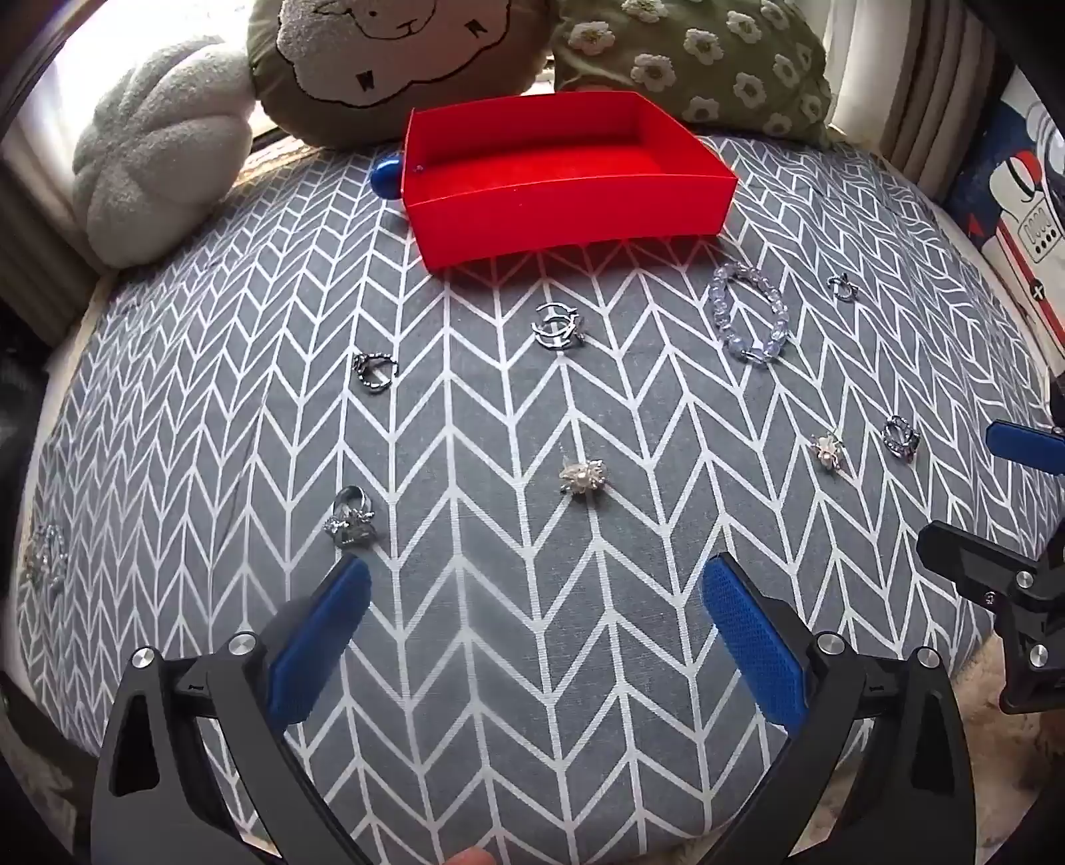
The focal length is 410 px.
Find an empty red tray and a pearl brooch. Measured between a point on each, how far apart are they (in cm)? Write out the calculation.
Empty red tray: pixel (566, 193), depth ≈ 19.5 cm
Pearl brooch: pixel (582, 476), depth ≈ 16.0 cm
Difference in the image plane ≈ 15.0 cm
Depth difference = 19.5 − 16.0 = 3.5 cm
Total distance = √(difference in the image plane² + depth difference²) = √(15.0² + 3.5²) = 15.4 cm
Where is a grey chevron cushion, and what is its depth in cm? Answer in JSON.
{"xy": [465, 631], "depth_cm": 14.8}
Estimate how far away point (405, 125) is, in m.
0.321
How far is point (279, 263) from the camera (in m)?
0.259
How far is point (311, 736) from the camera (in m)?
0.126
